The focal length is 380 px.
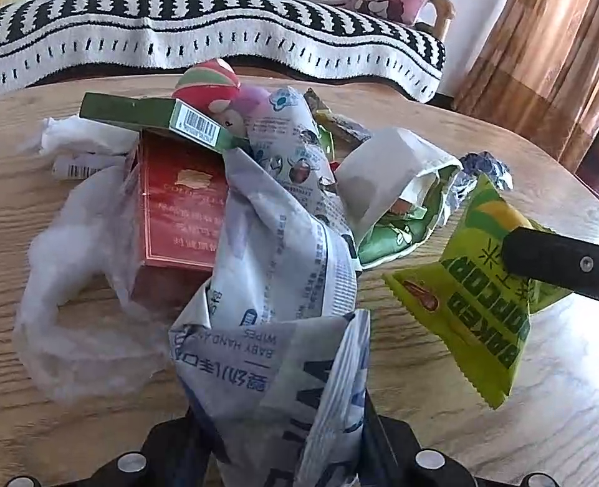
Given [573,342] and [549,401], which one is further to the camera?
[573,342]

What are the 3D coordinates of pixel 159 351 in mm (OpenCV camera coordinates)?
(-53, 40, 135)

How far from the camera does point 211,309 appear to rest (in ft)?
0.303

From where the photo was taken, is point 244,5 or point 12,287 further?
point 244,5

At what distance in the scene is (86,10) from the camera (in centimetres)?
65.8

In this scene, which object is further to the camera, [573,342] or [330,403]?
[573,342]

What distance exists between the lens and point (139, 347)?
134 mm

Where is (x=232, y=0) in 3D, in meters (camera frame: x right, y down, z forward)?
(-0.154, -0.616, 0.815)

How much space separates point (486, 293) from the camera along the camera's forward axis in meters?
0.147

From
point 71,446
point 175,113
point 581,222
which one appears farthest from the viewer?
point 581,222

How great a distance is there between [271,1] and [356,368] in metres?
1.050

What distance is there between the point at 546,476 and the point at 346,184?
15.2 centimetres

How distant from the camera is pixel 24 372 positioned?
11.1 centimetres

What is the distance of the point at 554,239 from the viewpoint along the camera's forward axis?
0.123 metres

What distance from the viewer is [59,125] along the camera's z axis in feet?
0.577

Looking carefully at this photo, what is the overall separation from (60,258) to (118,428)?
0.222 ft

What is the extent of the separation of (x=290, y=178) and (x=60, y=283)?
10.9 cm

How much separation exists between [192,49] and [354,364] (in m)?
0.913

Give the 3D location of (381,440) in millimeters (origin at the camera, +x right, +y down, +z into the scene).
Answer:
(21, 47, 82)

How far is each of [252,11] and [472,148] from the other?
26.99 inches

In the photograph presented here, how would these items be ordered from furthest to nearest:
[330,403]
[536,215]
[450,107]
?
[450,107] > [536,215] > [330,403]

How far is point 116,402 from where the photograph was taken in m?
0.115

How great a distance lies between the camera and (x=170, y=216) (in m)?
0.143
